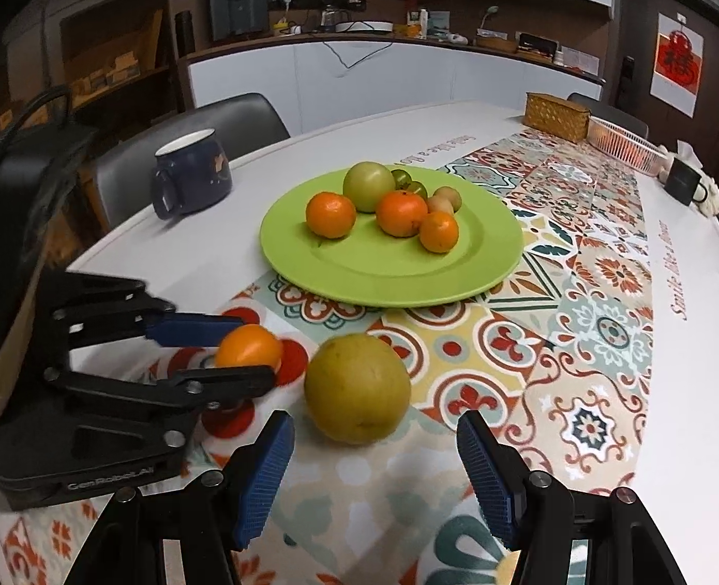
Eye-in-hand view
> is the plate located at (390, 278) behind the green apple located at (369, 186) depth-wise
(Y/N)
N
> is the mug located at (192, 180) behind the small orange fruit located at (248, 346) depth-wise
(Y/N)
Y
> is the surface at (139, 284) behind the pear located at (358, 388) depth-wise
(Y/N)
Y
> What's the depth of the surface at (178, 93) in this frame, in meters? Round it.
approx. 0.77 m
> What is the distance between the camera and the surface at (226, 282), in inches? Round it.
approx. 9 in
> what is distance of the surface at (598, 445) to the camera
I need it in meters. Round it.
approx. 0.12 m
